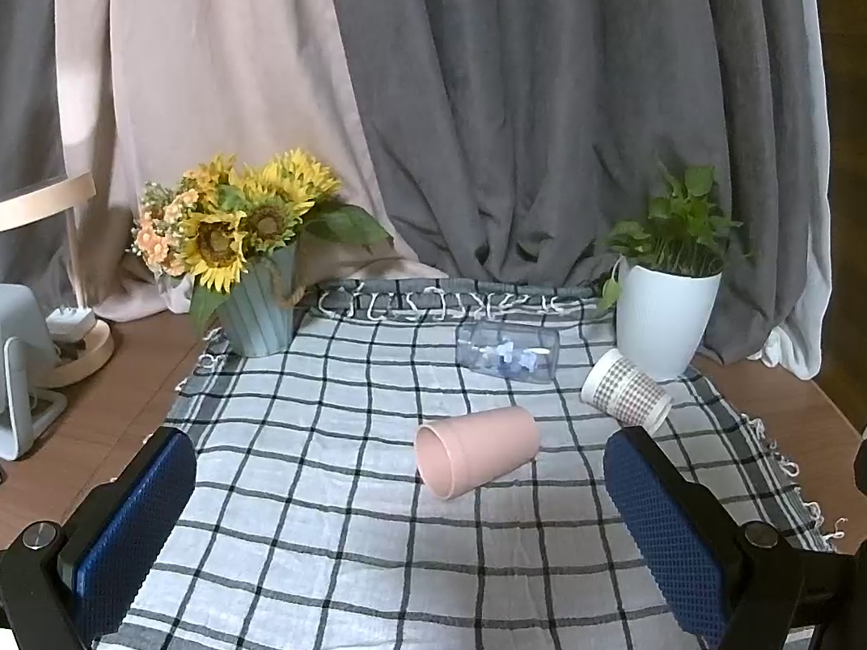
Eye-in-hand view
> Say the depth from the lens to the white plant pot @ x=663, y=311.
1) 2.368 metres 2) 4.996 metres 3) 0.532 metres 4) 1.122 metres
3)
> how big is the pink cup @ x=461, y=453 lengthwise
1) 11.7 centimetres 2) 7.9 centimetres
1)
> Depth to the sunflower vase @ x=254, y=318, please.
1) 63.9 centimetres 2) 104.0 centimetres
1)
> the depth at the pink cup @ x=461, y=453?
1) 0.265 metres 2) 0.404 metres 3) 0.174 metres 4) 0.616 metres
2)
